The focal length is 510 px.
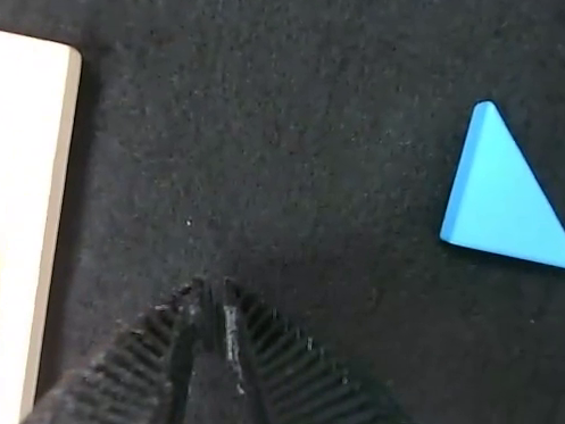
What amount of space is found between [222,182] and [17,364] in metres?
0.07

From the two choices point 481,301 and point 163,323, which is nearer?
point 163,323

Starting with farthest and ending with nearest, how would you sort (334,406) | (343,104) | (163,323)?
(343,104)
(163,323)
(334,406)

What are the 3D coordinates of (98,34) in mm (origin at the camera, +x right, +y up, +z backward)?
(-45, 43, -125)

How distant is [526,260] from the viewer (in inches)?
5.38

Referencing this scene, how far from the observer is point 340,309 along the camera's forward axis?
13.5 cm

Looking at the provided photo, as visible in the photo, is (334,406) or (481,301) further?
(481,301)

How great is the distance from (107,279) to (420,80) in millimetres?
93

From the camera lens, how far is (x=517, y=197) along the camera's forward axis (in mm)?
126

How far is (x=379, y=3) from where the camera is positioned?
0.422ft

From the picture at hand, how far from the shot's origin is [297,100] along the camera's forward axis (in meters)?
0.13

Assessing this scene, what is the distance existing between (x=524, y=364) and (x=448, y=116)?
0.223 feet

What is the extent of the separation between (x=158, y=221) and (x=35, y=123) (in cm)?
3.7

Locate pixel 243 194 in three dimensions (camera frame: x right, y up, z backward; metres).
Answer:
(-0.010, 0.004, -0.131)

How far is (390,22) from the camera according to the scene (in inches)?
5.09

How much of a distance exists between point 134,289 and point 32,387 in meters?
0.04

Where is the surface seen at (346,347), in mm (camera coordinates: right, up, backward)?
(17, -36, -136)

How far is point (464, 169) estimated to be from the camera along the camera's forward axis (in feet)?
0.42

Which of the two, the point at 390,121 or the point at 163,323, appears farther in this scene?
the point at 390,121

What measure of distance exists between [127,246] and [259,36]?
6.2 cm

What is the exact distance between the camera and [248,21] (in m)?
0.13

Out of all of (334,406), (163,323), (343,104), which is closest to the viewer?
(334,406)

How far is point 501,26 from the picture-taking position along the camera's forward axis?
0.13 meters
